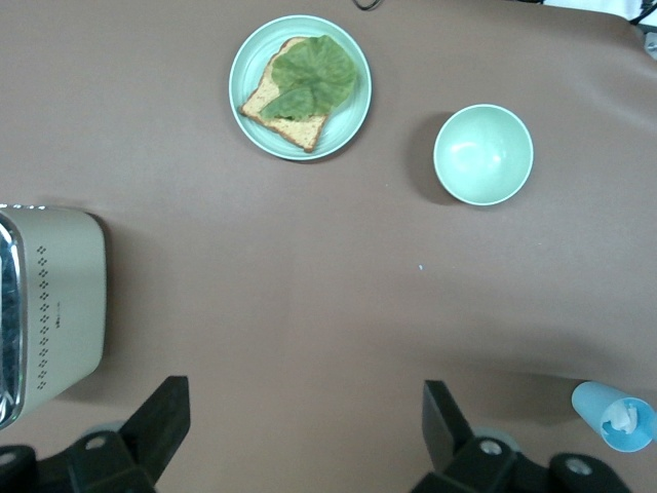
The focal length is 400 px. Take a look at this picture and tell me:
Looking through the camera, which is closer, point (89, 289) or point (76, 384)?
point (89, 289)

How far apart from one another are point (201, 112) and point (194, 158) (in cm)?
6.8

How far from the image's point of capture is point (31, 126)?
0.578 metres

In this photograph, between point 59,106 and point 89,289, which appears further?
point 59,106

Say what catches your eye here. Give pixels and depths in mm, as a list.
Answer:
- grey-blue cup (616,415): 544 mm

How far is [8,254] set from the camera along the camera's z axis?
41.7cm

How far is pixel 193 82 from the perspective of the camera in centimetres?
57.6

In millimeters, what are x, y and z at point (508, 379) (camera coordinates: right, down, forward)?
(272, 198, 609)

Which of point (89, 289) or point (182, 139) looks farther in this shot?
point (182, 139)

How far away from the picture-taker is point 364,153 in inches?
23.01

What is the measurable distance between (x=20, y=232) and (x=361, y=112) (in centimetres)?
44.1

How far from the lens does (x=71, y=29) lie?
1.866ft

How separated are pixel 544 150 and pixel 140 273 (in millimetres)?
630

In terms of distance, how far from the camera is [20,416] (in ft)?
1.475

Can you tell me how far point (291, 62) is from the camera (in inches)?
21.54

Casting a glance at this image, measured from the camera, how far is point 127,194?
586 millimetres

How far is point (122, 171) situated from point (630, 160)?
2.475ft

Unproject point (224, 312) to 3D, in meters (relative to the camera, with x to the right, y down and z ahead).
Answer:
(-0.162, 0.093, 0.600)
